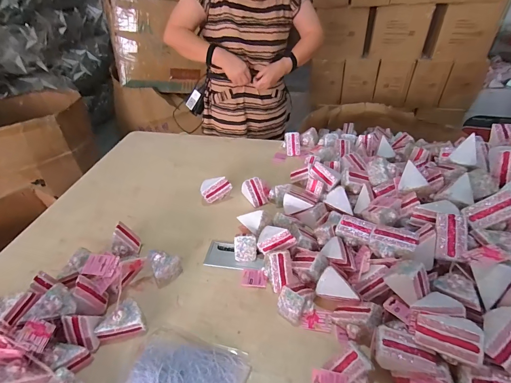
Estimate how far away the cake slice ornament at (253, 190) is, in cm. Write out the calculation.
Edges: (246, 180), (266, 203)
Actual size ≈ 9.7 cm
Size in the image = √((266 - 246)² + (203 - 180)²) = 30 px
Focal length ≈ 300 px
Depth = focal length · actual size / size in the image = 300 · 9.7 / 30 = 97.0 cm
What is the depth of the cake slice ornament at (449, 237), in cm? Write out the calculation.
Edges: (451, 213), (451, 261)
Actual size ≈ 9.5 cm
Size in the image = 261 - 213 = 48 px
Depth = focal length · actual size / size in the image = 300 · 9.5 / 48 = 59.4 cm
